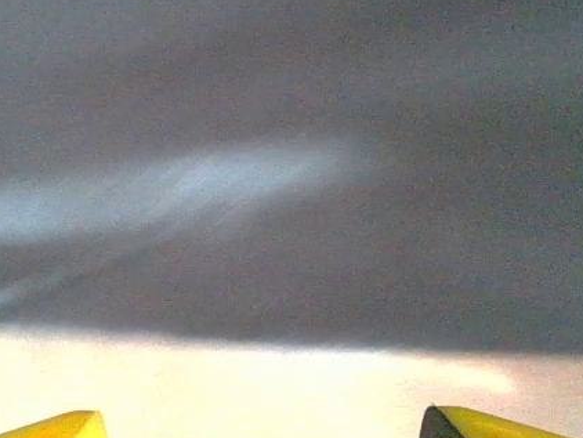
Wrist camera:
Identify the one closer to the camera: the surface at column 29, row 176 or the surface at column 556, row 395. Return JSON.
=> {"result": "surface at column 556, row 395"}
So how far away from us is the surface at column 230, row 321 in this picture, in metres? Return JSON.
=> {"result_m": 0.162}
What distance is the surface at column 176, row 429 from the camera at, in metres? Return JSON.
=> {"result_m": 0.180}
